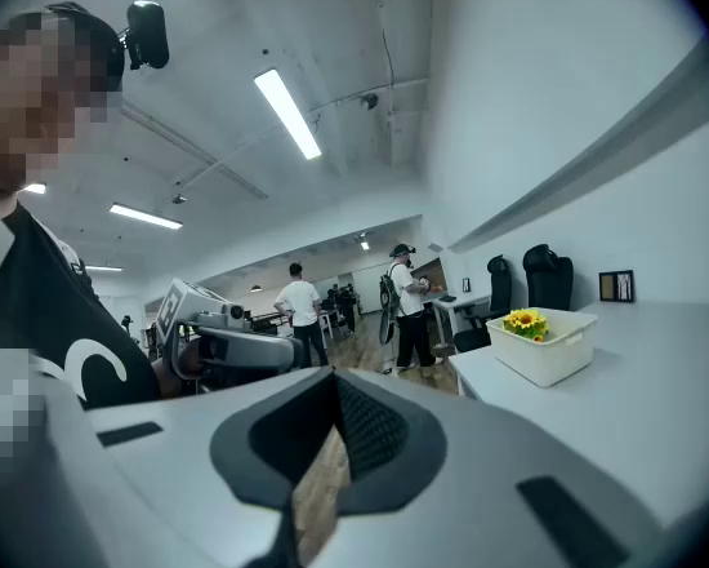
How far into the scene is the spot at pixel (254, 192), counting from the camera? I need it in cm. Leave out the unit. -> 317.8
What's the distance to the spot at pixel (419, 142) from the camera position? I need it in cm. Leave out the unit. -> 246.1
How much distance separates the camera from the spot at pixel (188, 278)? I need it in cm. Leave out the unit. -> 362.2
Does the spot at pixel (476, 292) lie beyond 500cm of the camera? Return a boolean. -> False
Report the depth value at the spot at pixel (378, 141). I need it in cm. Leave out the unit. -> 260.6
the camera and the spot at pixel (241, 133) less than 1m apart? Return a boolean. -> False
